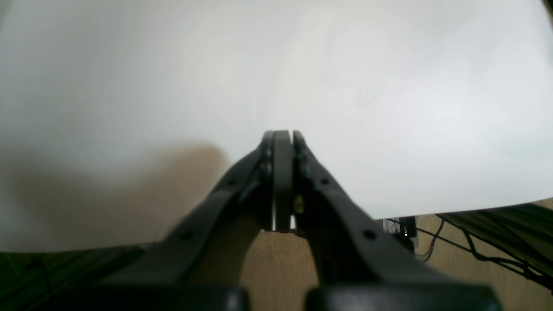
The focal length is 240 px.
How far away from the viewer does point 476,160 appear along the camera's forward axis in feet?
0.560

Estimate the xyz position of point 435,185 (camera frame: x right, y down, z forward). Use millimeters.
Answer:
(115, 20, 175)

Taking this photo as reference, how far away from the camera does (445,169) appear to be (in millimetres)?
173

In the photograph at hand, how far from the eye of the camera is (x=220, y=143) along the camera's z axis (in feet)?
0.622

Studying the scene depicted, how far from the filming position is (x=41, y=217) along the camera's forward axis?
0.206 metres

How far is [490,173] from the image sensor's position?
0.170 metres

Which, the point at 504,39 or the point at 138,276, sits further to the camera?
the point at 504,39

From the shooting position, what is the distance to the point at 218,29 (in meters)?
0.183

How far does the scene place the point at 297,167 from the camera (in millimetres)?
96

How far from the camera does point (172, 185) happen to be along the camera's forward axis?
19.8cm

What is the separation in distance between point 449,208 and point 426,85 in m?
0.093

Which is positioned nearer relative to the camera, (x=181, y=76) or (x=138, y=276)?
(x=138, y=276)

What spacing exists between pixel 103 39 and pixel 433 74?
0.862 feet

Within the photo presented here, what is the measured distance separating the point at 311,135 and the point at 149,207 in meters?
0.150

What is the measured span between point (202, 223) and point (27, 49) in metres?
0.261

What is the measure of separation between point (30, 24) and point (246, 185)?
26.2 cm

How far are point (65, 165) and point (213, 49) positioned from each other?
0.164m

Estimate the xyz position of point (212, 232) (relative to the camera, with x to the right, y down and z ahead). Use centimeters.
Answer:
(-1.9, 2.0, 6.4)

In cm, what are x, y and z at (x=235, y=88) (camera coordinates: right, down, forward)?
(-3.6, -5.5, 18.5)

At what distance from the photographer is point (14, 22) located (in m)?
0.196
